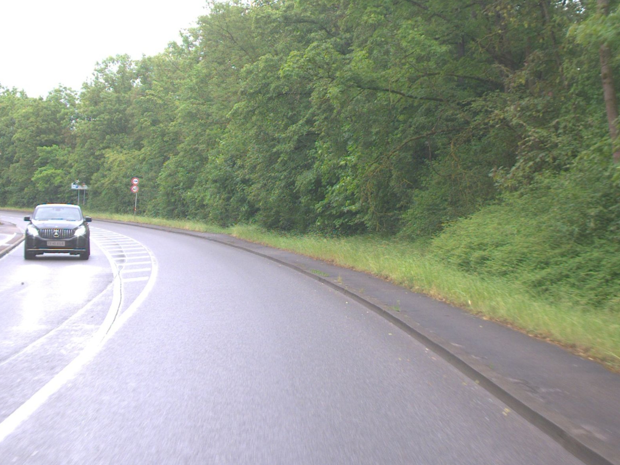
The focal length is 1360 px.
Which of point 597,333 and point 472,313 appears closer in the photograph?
point 597,333

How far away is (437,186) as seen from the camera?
45.0 metres

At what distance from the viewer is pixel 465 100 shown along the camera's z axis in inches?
1513

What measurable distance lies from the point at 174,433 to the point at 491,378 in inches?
145

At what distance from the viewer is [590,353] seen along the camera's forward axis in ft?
46.4

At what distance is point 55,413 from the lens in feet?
33.8

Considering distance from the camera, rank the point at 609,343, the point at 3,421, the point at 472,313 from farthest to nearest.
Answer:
the point at 472,313 > the point at 609,343 > the point at 3,421

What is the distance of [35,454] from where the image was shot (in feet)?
28.0

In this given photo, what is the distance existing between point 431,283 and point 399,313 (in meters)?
6.09

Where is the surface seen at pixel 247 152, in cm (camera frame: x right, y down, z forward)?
(-317, -403, 6839)

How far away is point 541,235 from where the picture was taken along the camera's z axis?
26114 millimetres

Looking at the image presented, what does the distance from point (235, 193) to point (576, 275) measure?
53.6m

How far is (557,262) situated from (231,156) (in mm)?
54140

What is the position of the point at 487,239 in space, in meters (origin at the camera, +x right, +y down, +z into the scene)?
(3.51, 0.14, 26.91)

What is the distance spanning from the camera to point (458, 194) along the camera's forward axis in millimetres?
42510

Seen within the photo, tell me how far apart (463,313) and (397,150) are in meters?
26.5

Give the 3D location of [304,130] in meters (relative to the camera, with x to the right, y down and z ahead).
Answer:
(-0.24, -4.39, 58.71)

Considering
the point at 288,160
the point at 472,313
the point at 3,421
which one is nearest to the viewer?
the point at 3,421

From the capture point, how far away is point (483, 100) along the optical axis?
126ft

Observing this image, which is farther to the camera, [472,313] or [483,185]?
[483,185]

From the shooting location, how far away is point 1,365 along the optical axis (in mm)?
13282

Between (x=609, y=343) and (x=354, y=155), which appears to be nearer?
(x=609, y=343)

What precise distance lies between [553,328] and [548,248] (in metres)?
8.08
